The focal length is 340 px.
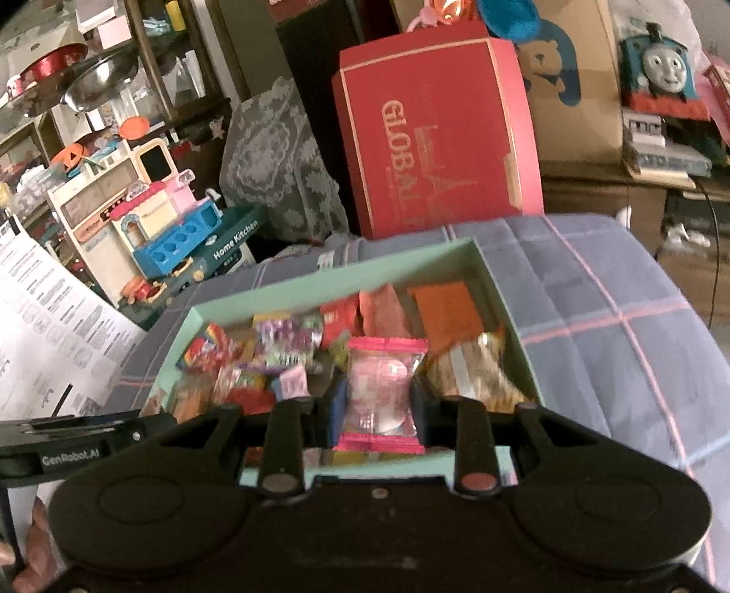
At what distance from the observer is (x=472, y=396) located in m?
0.226

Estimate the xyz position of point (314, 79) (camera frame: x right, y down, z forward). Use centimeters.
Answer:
(-15.3, -53.0, 67.9)

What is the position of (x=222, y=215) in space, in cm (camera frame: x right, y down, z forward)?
(-54.0, -29.4, 106.6)

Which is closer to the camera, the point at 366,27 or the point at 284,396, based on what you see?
the point at 284,396

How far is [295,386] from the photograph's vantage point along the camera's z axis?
12.01 inches

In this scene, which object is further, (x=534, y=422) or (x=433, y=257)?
(x=433, y=257)

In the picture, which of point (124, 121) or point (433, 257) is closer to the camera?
point (433, 257)

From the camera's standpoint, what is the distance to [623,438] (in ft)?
0.662

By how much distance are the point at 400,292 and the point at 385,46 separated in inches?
17.62

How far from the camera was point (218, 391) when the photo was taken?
0.335 meters

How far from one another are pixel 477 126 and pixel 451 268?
28.7cm

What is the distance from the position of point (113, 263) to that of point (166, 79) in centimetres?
76.0

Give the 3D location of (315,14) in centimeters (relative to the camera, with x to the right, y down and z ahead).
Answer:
(-14.1, -63.7, 54.5)

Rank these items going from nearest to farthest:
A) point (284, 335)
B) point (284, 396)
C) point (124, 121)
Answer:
1. point (284, 396)
2. point (284, 335)
3. point (124, 121)

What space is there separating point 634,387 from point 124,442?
0.376m

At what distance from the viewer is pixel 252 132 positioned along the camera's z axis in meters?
1.015

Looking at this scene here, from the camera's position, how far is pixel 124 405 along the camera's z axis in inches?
15.28

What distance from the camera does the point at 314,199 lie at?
3.139 feet

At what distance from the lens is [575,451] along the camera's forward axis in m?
0.058

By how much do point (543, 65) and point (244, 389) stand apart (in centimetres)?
67.7

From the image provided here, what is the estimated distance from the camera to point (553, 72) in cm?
44.3

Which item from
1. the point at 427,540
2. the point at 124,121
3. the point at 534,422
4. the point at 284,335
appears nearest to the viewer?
the point at 427,540

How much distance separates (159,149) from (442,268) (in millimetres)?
966
